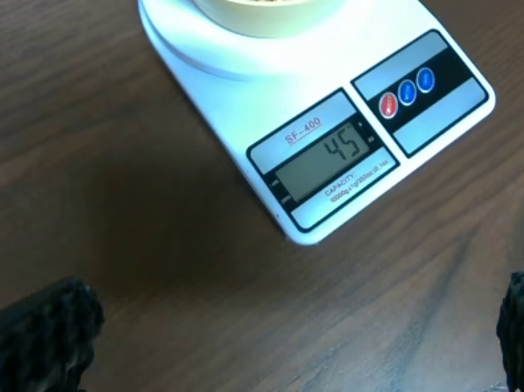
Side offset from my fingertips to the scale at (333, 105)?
right 1.8 cm
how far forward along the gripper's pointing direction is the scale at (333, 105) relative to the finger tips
around 16.2 cm
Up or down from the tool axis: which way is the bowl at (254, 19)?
up
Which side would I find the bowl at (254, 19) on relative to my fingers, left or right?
left
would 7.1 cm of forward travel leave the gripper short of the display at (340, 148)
yep
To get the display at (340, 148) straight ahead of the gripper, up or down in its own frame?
down
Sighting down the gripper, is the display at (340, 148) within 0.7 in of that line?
nope
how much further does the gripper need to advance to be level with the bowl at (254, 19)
around 14.3 cm
